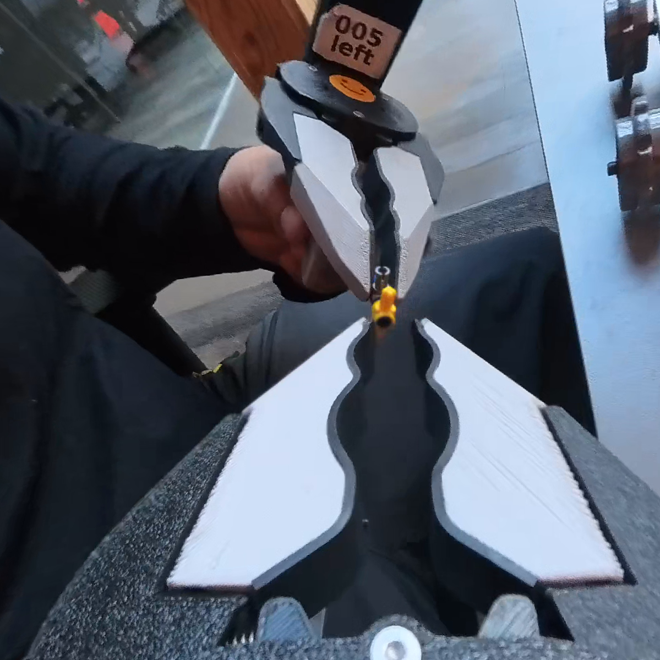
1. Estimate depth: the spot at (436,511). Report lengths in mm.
68 millimeters.
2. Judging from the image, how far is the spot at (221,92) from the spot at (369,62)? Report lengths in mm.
3132 millimeters.
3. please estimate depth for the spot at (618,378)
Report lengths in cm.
12.9 centimeters.
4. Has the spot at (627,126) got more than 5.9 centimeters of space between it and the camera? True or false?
True.
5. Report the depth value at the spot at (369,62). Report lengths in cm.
25.3 centimeters.
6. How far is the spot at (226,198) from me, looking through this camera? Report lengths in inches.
11.6 inches.
